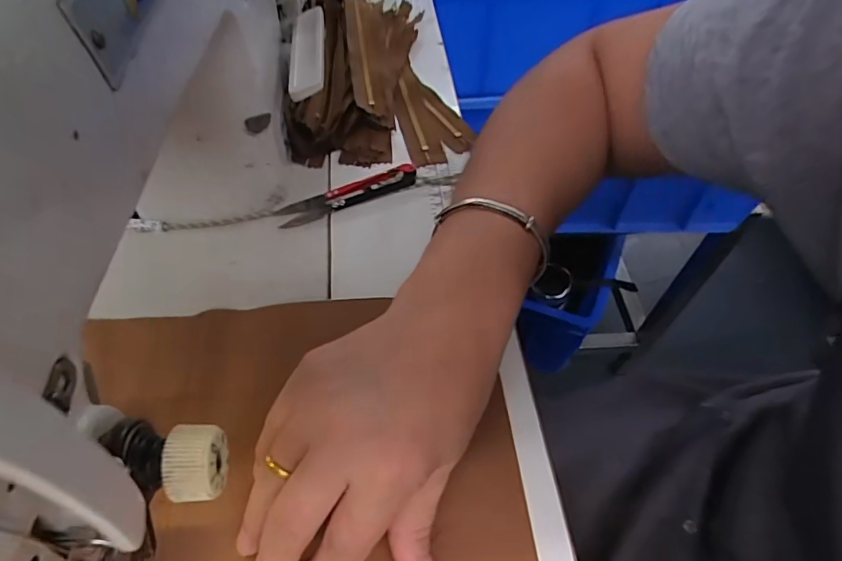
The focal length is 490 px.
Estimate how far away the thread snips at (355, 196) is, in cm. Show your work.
Edge pixels: (280, 225), (416, 176)
True span ≈ 10.6 cm
Span in pixels = sqrt((416 - 280)^2 + (225 - 176)^2) = 145 px
Depth = focal length * true span / span in pixels = 490 * 10.6 / 145 = 35.8 cm
